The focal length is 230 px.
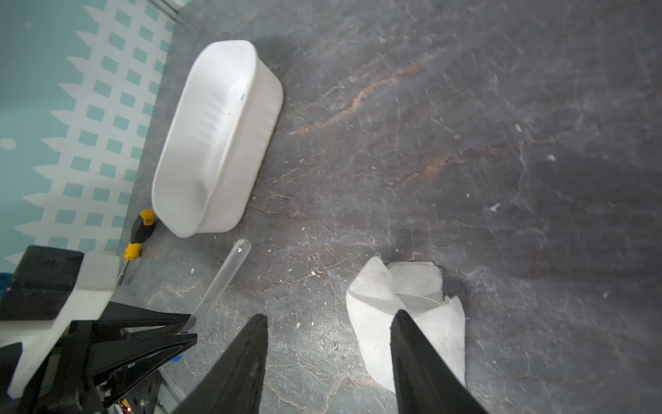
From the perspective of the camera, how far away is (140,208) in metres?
0.53

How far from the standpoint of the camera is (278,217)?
298 mm

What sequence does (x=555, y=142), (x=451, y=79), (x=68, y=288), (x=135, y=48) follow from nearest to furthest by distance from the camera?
(x=68, y=288) → (x=555, y=142) → (x=451, y=79) → (x=135, y=48)

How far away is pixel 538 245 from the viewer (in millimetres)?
163

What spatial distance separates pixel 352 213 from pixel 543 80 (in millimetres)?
183

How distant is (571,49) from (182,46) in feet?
2.34

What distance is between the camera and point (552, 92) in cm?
17.3

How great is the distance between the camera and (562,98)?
0.555ft

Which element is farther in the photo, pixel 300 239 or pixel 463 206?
pixel 300 239

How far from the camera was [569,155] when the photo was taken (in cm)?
16.2

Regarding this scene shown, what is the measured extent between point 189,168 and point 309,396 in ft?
1.12

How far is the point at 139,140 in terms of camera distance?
0.65 m

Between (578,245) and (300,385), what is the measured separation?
261 mm

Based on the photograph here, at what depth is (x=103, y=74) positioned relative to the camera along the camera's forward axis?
1.881 feet

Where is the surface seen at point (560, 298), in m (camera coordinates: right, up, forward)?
(0.155, -0.061, 0.153)

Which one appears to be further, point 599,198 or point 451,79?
point 451,79

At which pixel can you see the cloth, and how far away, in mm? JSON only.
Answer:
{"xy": [380, 297], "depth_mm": 173}

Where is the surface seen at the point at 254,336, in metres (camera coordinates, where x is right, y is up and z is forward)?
(-0.023, -0.042, 0.076)
